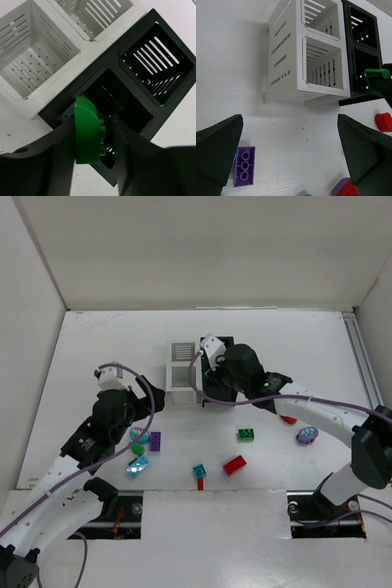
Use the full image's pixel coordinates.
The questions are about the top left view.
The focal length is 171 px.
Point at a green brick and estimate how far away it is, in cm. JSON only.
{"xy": [87, 133], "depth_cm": 12.8}
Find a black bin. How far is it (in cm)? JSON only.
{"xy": [111, 64], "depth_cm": 18.7}
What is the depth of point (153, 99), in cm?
19.5
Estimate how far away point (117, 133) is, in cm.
10.3
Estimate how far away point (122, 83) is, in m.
0.19
